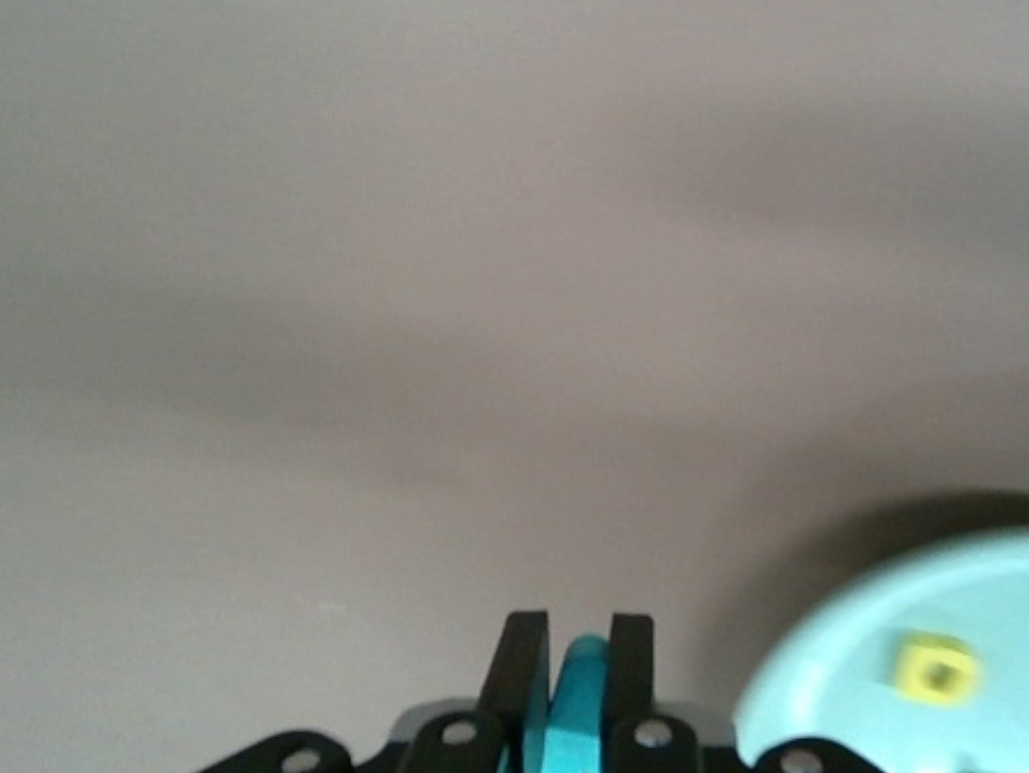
Prompt: Would the teal foam letter located at <571, 730> lead if the teal foam letter located at <571, 730> and the yellow letter located at <933, 665> got reeled in toward the camera together? Format: JSON
Response: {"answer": "yes"}

Prompt: A point further along the ray from the teal foam letter located at <571, 730> past the yellow letter located at <933, 665> lies on which side of the yellow letter located at <933, 665>, left or right? Format: JSON
Response: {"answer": "right"}

Prompt: To touch the teal foam letter located at <571, 730>, would the camera have to travel farther than the yellow letter located at <933, 665> is from it? Format: JSON
Response: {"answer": "no"}

Prompt: Suppose the robot is aiming for the yellow letter located at <933, 665> but is positioned above the teal foam letter located at <571, 730> by mistake. To fix this, should it move left or right? Format: JSON
Response: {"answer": "right"}

